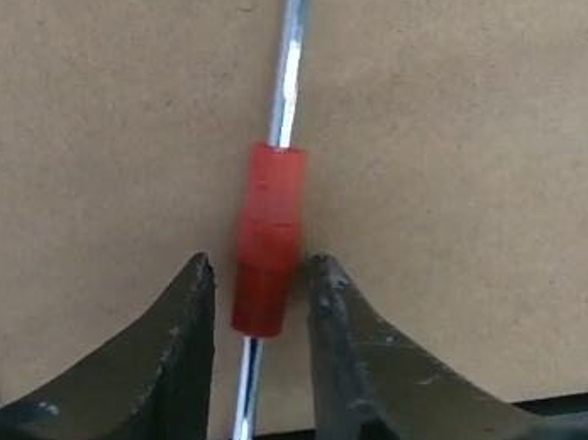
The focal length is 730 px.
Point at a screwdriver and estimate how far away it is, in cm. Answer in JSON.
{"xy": [268, 231], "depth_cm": 14.4}
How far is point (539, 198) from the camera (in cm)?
14.3
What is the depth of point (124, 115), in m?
0.15
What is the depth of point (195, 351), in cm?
11.3
